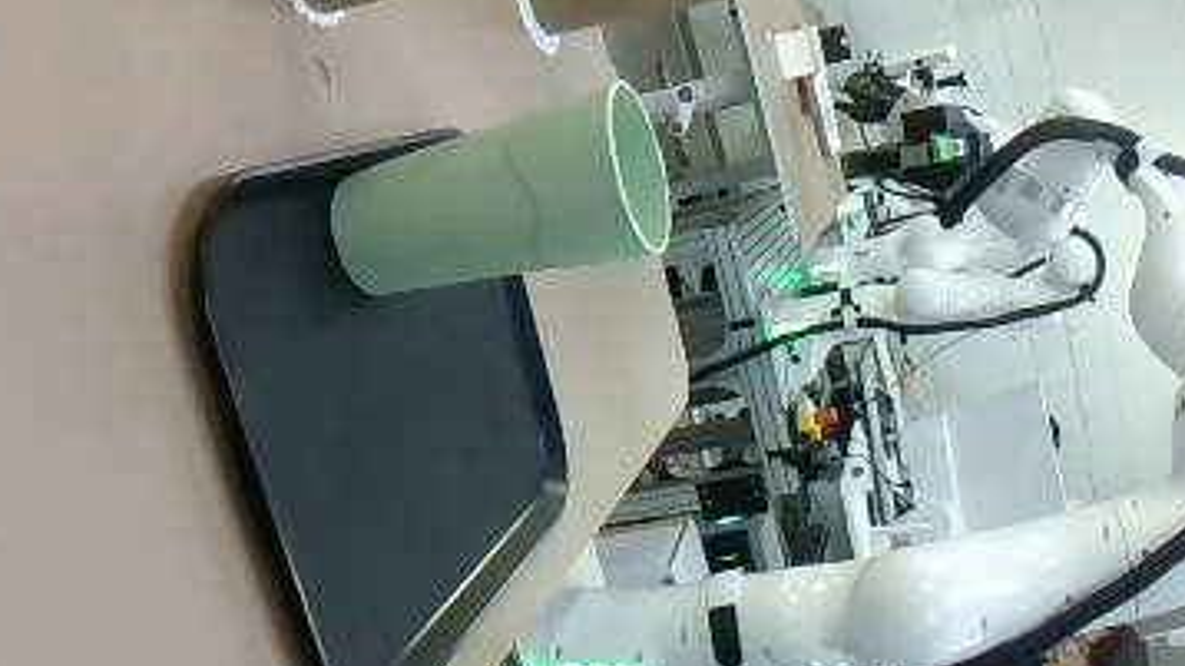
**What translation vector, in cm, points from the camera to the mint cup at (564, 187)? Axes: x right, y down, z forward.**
(-0.7, -5.0, 54.8)

